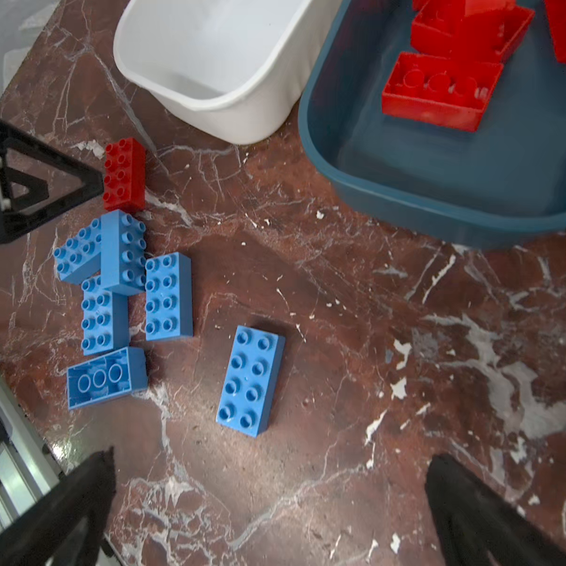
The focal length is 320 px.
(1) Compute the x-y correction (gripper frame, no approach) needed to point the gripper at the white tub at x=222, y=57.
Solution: Go 1.5 inches to the left and 5.2 inches up.
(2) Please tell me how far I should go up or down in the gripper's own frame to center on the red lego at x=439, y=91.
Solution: The TCP, moving up or down in the end effector's frame to center on the red lego at x=439, y=91, needs to go 3.9 inches up.
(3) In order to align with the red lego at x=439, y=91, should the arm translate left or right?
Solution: Should be right.
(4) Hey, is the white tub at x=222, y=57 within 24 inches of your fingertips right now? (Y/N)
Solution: Y.
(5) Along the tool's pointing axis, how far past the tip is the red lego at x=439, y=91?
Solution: Around 6.8 inches to go.
